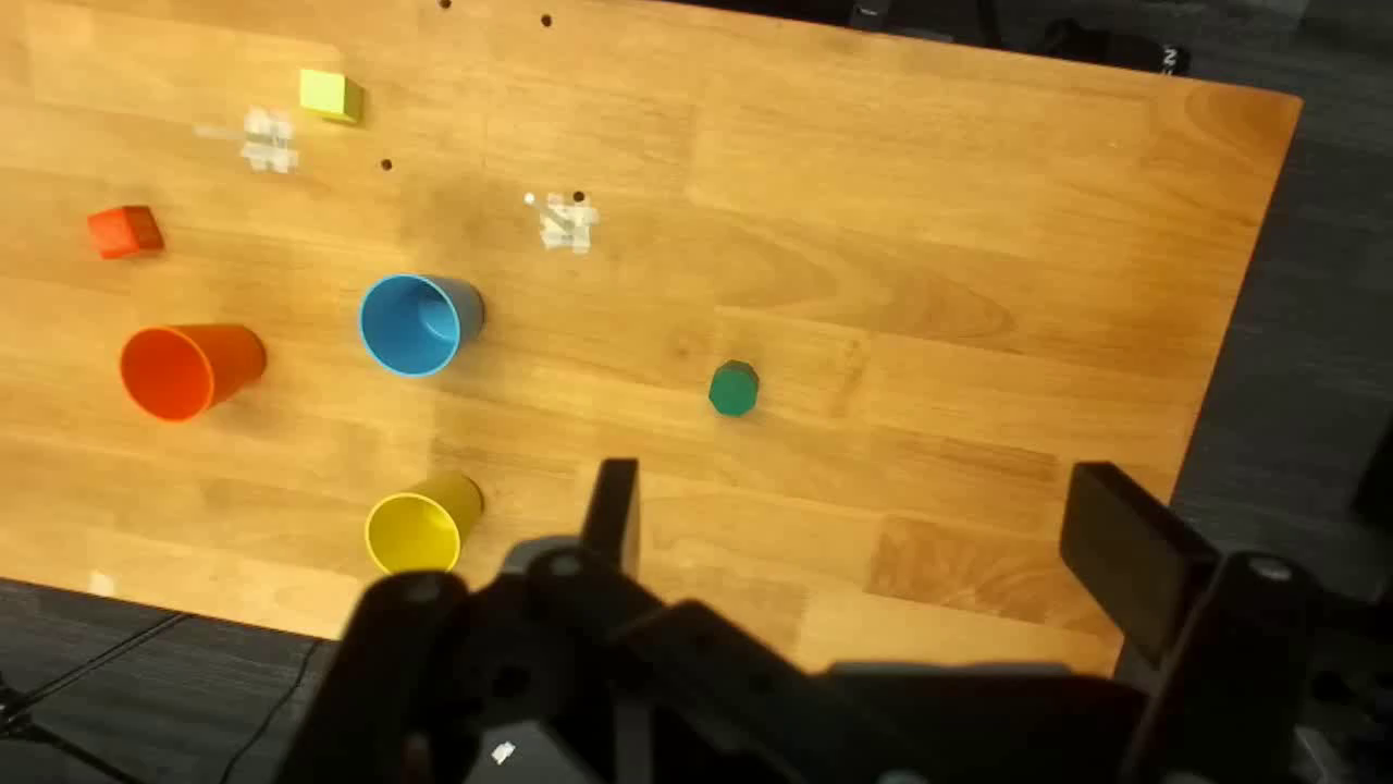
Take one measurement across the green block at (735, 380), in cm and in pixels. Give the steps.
True size: about 4.6 cm
Opposite edges: (730, 417), (738, 360)
Size in pixels = sqrt((738 - 730)^2 + (417 - 360)^2) = 58 px
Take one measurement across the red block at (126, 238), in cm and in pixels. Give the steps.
True size: about 4.2 cm
Opposite edges: (122, 206), (129, 259)
Size in pixels = sqrt((129 - 122)^2 + (259 - 206)^2) = 53 px
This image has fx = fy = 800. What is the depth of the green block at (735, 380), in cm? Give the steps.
Depth = focal length * true size / size in pixels = 800 * 4.6 / 58 = 63.4 cm
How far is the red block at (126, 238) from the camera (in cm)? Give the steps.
Depth = focal length * true size / size in pixels = 800 * 4.2 / 53 = 63.4 cm
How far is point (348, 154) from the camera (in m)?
0.649
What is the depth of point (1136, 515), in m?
0.135
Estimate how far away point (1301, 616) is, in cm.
10.2
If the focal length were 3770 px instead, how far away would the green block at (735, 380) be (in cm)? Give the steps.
Depth = focal length * true size / size in pixels = 3770 * 4.6 / 58 = 299.0 cm
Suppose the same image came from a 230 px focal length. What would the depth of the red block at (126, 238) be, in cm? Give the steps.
Depth = focal length * true size / size in pixels = 230 * 4.2 / 53 = 18.2 cm
